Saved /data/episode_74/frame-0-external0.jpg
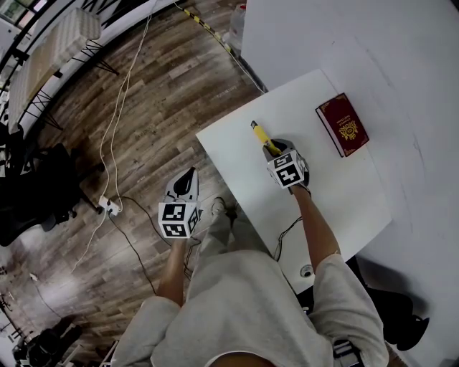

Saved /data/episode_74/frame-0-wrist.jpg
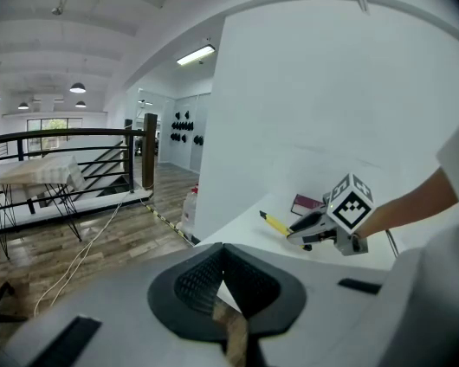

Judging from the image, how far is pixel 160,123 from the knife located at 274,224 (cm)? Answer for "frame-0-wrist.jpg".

About 507.1cm, straight-line.

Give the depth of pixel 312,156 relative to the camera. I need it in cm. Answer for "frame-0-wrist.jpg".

59.5cm from the camera.

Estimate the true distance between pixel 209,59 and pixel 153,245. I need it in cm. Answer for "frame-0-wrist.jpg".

Around 446.8cm, point to point.

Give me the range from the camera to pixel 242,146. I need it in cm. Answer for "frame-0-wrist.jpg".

Its depth is about 79.4cm.

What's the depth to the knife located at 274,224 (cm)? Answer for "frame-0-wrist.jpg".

It's about 31.1cm away.

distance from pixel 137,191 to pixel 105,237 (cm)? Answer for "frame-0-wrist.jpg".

Around 97.1cm, point to point.

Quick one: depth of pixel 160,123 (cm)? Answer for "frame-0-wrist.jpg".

Roughly 405.8cm from the viewpoint.

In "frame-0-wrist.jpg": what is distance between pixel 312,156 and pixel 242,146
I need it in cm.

40.0cm

